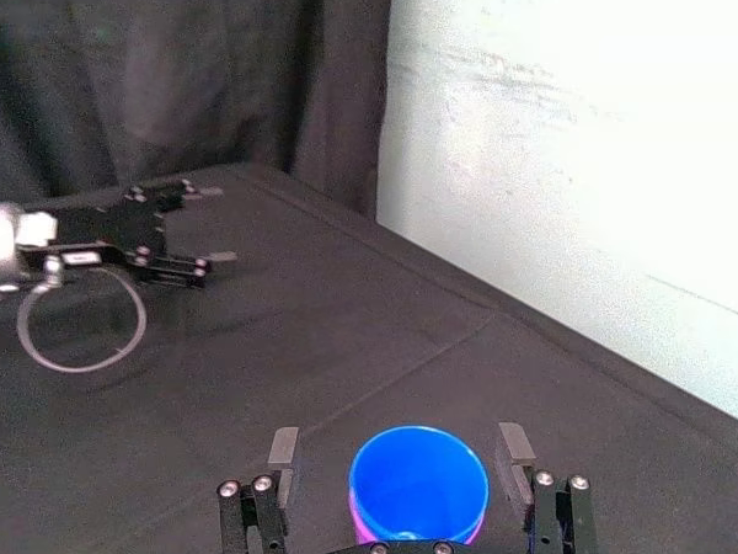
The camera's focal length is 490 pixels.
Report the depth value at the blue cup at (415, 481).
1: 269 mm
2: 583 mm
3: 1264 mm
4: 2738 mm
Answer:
1
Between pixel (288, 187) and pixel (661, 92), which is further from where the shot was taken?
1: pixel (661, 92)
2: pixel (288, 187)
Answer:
2
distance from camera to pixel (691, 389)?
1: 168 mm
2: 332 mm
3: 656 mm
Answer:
3
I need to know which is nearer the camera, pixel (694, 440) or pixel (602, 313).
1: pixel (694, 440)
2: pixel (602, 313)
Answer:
1
